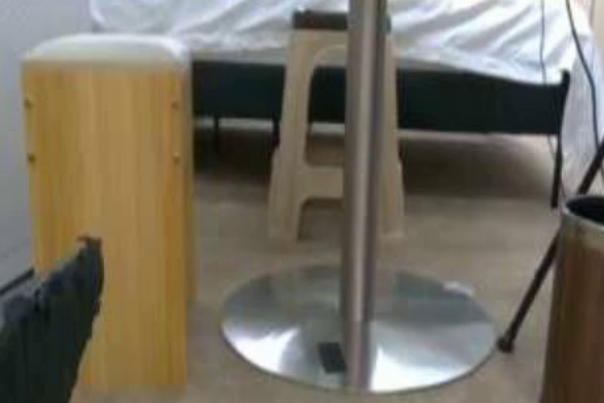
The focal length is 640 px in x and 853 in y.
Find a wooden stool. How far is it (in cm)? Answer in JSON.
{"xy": [109, 119], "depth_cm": 94.8}
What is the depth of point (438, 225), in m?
1.958
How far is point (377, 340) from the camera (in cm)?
121.3
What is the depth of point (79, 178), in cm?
96.4
